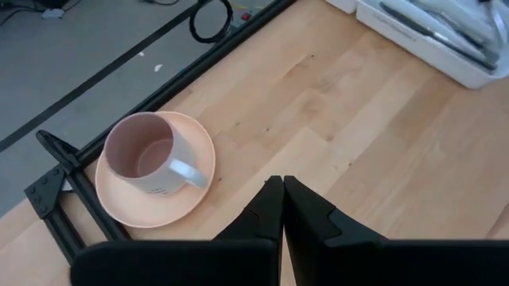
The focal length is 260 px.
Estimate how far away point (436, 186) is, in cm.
37.0
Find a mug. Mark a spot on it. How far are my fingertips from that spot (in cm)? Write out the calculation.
Where the fingertips would meet: pixel (280, 190), depth ≈ 11.0 cm
Mug: pixel (149, 154), depth ≈ 41.0 cm
Forward = object depth - fingertip depth = 41.0 - 11.0 = 30.0 cm
Right of the fingertips ≈ -18.1 cm
Down from the fingertips ≈ -0.5 cm
Distance = sqrt(forward^2 + right^2 + down^2) = sqrt(30.0^2 + (-18.1)^2 + (-0.5)^2) = 35.0 cm
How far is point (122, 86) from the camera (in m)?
1.59
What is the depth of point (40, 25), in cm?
189.1
